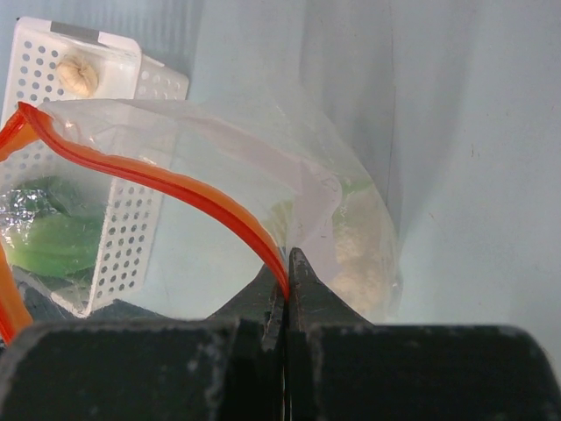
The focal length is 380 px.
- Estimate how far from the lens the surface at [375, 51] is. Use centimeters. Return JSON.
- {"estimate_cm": 34.0}
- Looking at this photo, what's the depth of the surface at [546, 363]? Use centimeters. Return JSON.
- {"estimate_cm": 3.3}
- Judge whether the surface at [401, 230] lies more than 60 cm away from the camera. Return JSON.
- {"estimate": false}
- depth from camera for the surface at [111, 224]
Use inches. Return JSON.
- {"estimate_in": 15.4}
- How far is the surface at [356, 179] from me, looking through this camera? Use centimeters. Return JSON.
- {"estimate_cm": 34.8}
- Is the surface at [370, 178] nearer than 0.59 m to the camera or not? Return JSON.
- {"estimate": true}
